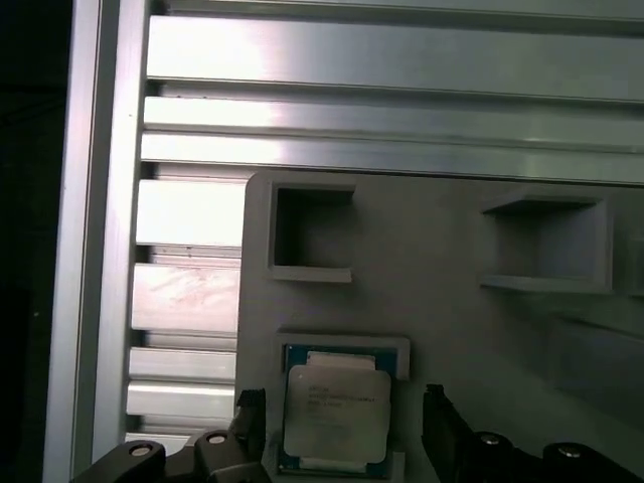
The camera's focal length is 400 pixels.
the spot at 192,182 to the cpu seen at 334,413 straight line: 12 cm
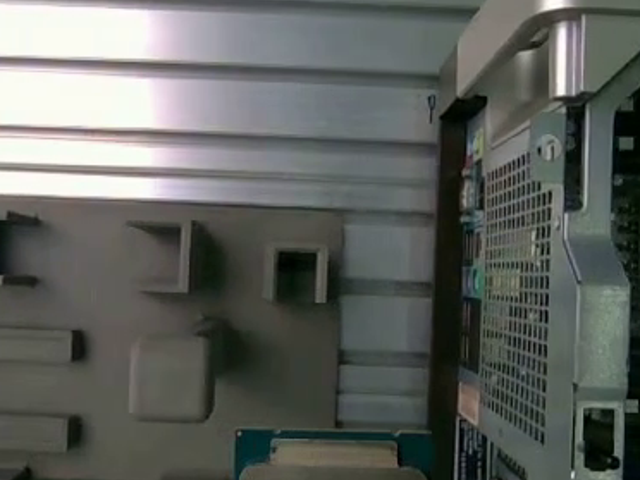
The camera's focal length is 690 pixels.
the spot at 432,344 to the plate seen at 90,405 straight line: 19 cm
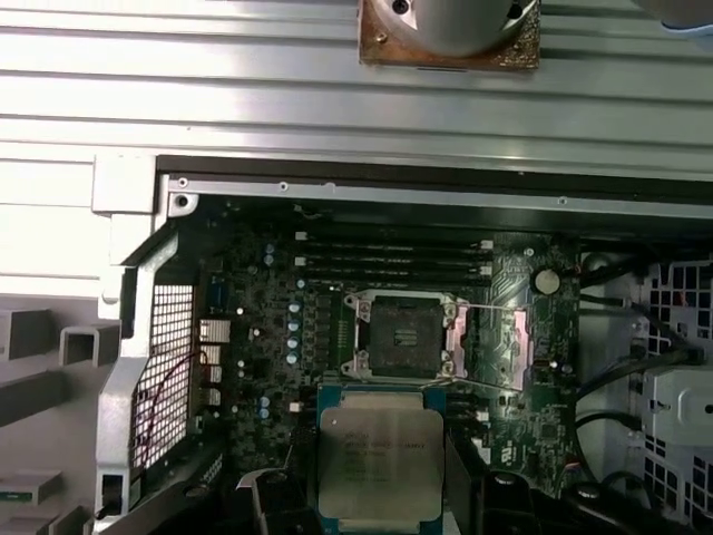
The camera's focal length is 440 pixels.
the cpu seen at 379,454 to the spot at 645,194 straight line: 18 cm
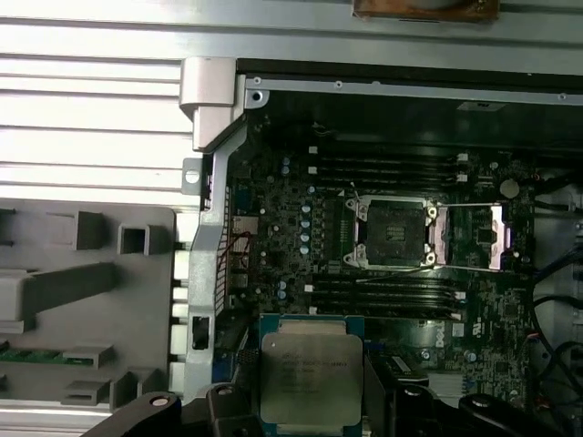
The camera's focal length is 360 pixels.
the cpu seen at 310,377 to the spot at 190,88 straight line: 18 cm
